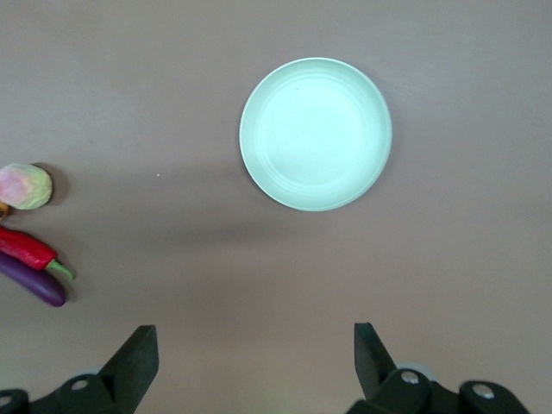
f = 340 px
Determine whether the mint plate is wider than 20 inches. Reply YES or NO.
NO.
